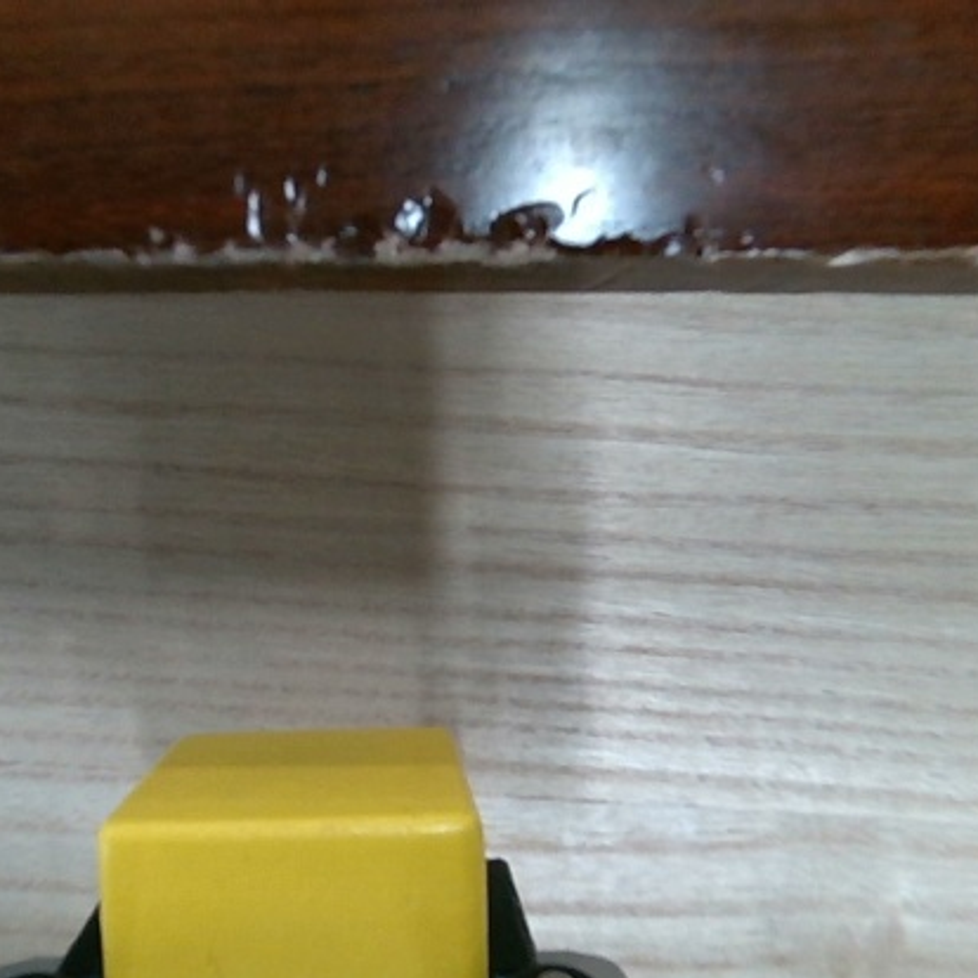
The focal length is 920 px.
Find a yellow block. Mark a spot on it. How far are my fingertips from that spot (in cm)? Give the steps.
Where the fingertips would meet: pixel (314, 903), depth ~ 16.4 cm
Yellow block: pixel (291, 875), depth ~ 11.7 cm
Ahead = object depth - fingertip depth = 11.7 - 16.4 = -4.7 cm
Right of the fingertips ~ 0.0 cm
Down from the fingertips ~ -2.1 cm
Straight-line distance = sqrt(ahead**2 + right**2 + down**2) = sqrt((-4.7)**2 + 0.0**2 + (-2.1)**2) = 5.1 cm
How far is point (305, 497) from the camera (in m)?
0.197
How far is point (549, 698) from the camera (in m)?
0.193
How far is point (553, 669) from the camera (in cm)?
19.3
